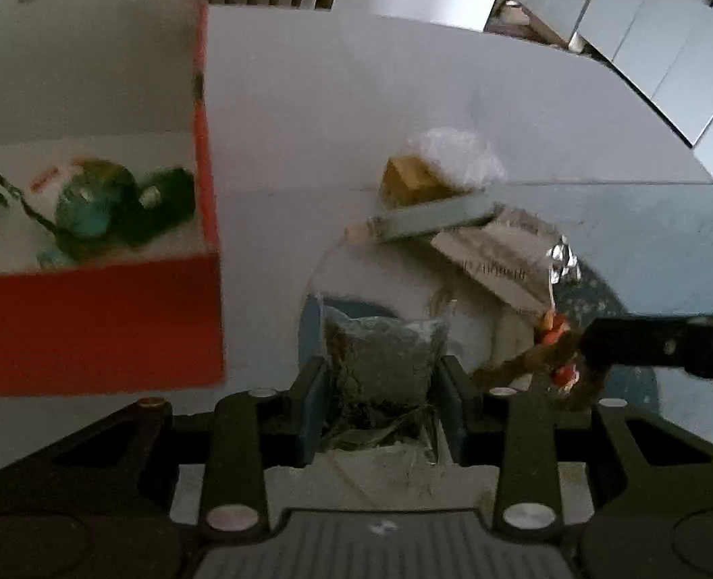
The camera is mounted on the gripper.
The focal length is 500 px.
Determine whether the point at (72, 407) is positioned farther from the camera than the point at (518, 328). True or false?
false
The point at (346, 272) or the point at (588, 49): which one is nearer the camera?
the point at (346, 272)
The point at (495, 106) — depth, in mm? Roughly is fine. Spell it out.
four hundred sixty-seven millimetres
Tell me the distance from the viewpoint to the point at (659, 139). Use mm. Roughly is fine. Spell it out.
five hundred thirty millimetres
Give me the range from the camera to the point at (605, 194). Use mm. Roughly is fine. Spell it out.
four hundred twenty-one millimetres
